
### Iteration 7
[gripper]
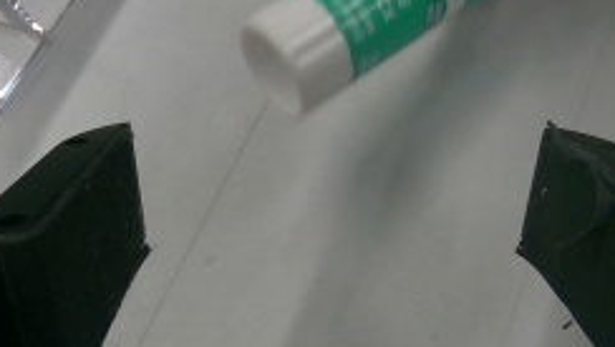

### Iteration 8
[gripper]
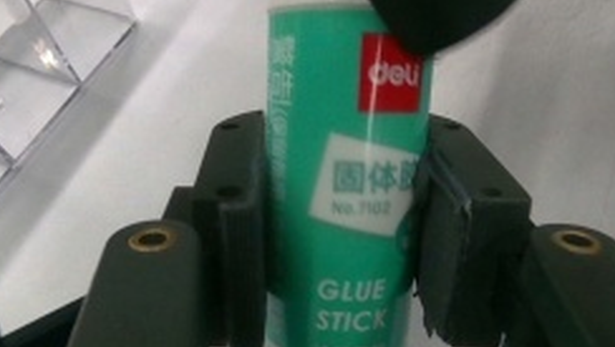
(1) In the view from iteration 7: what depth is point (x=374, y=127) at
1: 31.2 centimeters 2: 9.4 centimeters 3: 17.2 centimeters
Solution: 3: 17.2 centimeters
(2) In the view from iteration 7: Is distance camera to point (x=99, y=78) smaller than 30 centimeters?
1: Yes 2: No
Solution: 1: Yes
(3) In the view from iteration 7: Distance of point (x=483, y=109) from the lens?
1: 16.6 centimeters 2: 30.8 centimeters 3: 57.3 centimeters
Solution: 1: 16.6 centimeters
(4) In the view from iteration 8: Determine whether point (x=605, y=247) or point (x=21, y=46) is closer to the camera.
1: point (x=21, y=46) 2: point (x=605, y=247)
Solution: 2: point (x=605, y=247)
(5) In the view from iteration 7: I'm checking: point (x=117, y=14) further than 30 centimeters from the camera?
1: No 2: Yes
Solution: 1: No
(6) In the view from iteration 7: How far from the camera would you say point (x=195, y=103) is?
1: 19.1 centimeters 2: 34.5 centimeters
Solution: 1: 19.1 centimeters
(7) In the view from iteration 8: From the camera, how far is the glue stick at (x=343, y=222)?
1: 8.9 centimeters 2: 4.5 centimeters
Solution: 1: 8.9 centimeters
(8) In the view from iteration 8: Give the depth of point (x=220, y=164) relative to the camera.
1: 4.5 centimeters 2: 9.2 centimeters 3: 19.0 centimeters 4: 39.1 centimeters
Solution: 2: 9.2 centimeters
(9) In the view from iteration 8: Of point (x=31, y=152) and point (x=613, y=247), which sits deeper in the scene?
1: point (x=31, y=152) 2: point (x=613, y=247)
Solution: 1: point (x=31, y=152)
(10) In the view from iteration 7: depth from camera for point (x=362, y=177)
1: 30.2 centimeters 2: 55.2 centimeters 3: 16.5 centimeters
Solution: 3: 16.5 centimeters
